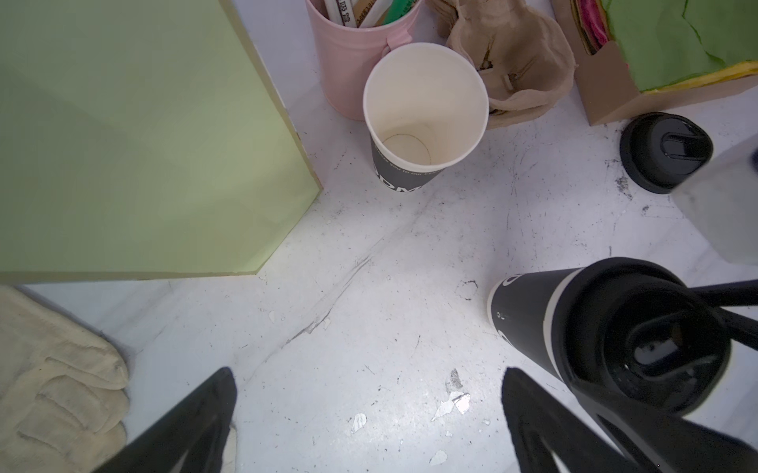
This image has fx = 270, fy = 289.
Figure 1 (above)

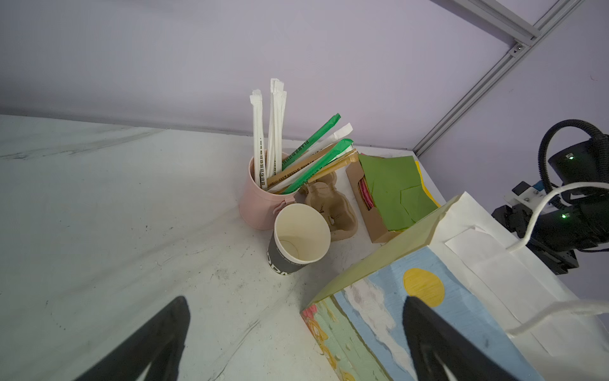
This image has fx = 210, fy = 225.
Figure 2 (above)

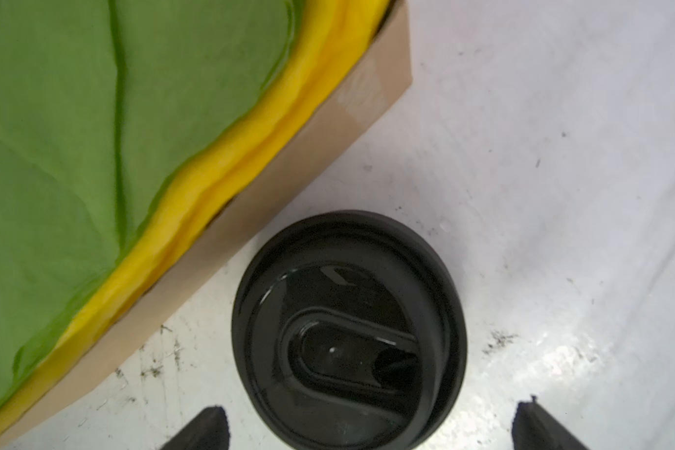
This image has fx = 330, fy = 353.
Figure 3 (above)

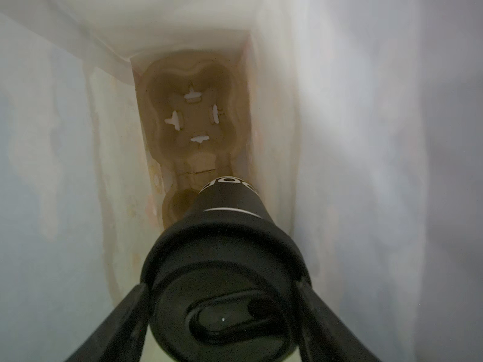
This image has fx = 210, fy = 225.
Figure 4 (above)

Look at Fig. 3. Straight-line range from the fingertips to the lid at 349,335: 1in.
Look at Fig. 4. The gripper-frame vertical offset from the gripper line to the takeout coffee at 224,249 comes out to 1in up.
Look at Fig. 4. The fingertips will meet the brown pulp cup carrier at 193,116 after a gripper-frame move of 1in left, 1in up and 7in forward.
